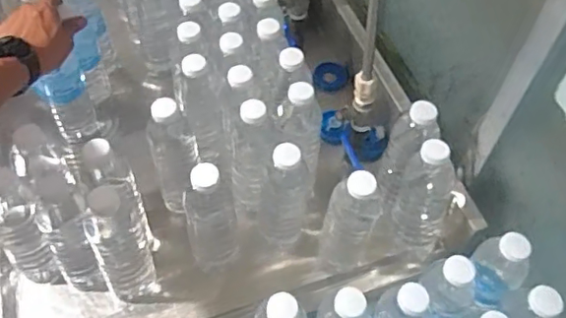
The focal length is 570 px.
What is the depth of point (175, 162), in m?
0.737
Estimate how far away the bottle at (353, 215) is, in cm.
70.9
